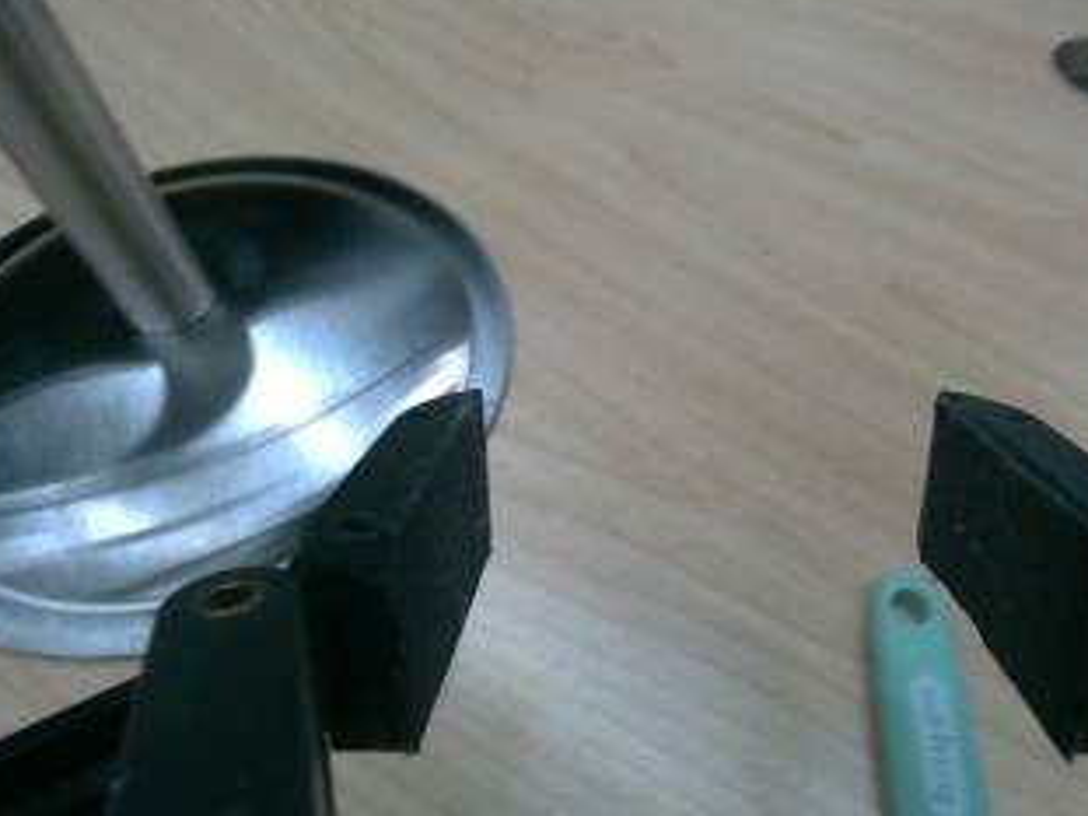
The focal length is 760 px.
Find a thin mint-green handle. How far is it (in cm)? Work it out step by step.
Position in the image: (925, 695)
Edges: (869, 705), (965, 688)
Span in the image = sqrt((965 - 869)^2 + (705 - 688)^2) = 97 px
Real span ≈ 1.8 cm
Depth = focal length * real span / span in the image = 760 * 1.8 / 97 = 14.1 cm
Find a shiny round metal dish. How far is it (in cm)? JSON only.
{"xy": [113, 485], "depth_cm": 16.2}
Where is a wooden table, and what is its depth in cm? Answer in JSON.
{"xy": [813, 253], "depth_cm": 22.0}
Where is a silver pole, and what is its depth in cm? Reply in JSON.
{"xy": [68, 148], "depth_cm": 13.1}
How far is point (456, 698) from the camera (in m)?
0.145
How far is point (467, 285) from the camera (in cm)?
20.0
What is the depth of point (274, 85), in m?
0.253
